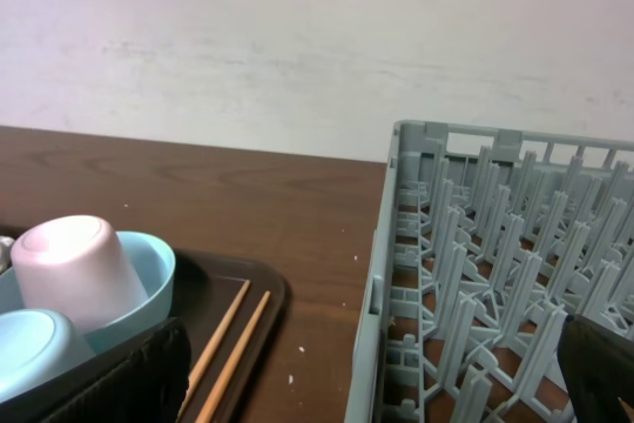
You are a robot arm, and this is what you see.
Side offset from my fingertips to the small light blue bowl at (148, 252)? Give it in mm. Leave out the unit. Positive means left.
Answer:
179
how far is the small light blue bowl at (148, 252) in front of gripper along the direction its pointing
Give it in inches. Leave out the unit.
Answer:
7.7
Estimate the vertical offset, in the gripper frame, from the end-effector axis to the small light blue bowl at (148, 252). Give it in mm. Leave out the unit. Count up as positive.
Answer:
-90
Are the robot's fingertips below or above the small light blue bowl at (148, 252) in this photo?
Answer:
below
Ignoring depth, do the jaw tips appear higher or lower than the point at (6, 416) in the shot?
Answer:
higher
